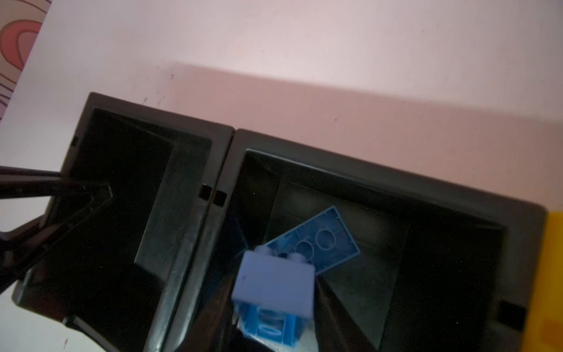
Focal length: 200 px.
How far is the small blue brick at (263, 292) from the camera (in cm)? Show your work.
Actual size ~ 3.2 cm
Opposite edges: (234, 286), (313, 304)
Size in the image = sqrt((313 - 234)**2 + (304 - 286)**2) = 81 px
Distance from the camera = focal length * actual size / size in the image = 200 * 3.2 / 81 = 7.9 cm
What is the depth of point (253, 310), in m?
0.082
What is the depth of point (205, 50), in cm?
21.7
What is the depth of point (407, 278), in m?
0.122
